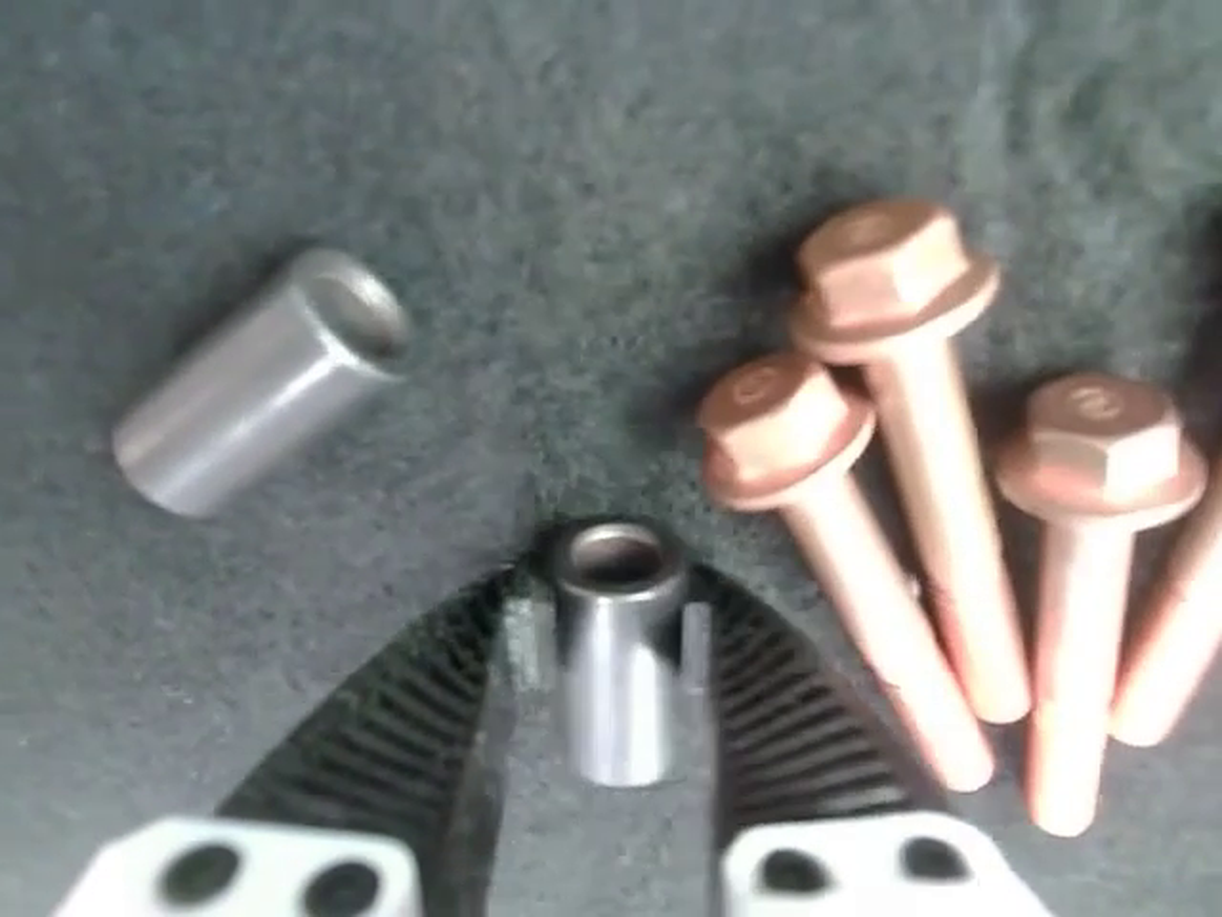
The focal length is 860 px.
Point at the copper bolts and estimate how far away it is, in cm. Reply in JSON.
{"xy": [896, 277], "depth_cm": 10.6}
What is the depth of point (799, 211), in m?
0.115
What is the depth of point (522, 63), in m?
0.107
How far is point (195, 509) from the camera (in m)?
0.131
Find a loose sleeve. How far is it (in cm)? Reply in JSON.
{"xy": [258, 383], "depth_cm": 11.9}
